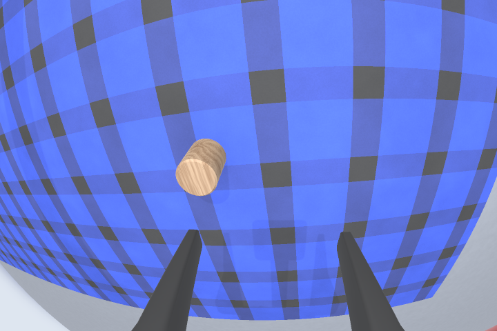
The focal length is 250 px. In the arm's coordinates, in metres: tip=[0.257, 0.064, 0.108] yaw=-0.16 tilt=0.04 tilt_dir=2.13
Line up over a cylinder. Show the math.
Cylinder: at (201, 167)
Where the gripper would land: (272, 176)
Gap right in the image ≈ -0.038 m
Gap up in the image ≈ 0.022 m
Image right, in the arm's axes = (cos(yaw), sin(yaw)) = (cos(-0.16), sin(-0.16)) = (0.987, -0.159)
Image up, in the arm's axes = (-sin(yaw), cos(yaw)) = (0.159, 0.987)
Move = gap right · image right + gap up · image up = -0.038 · (0.987, -0.159) + 0.022 · (0.159, 0.987) = (-0.034, 0.028) m
Goal = tip + move = (0.257, 0.064) + (-0.034, 0.028) = (0.223, 0.092) m
Length of the move = √((-0.034)² + 0.028²) = 0.044 m
Lined up before moving (within 0.02 m)? 0.044 ≥ 0.02, so no
